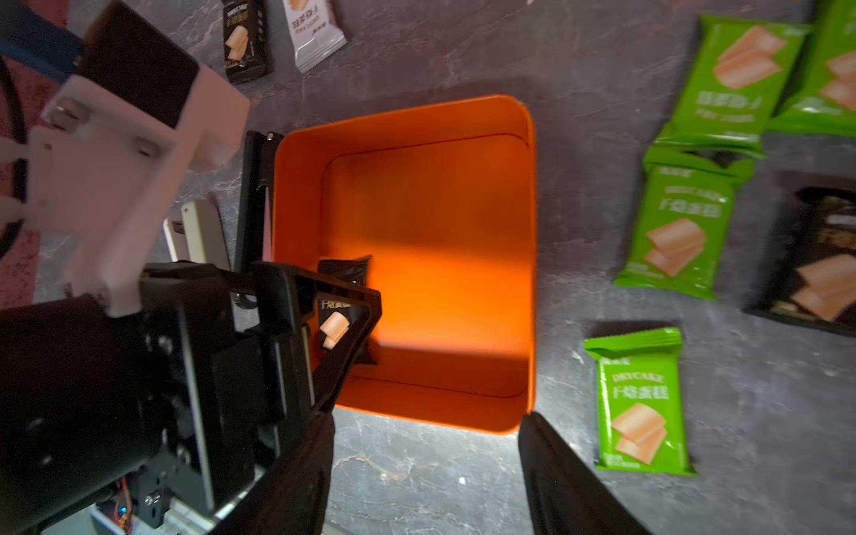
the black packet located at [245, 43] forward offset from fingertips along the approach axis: 12 in
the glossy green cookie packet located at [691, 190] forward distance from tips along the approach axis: 5 in
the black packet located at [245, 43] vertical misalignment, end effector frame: 5 in up
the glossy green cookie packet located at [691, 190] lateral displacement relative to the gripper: 6 in right
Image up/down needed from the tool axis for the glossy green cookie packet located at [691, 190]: up
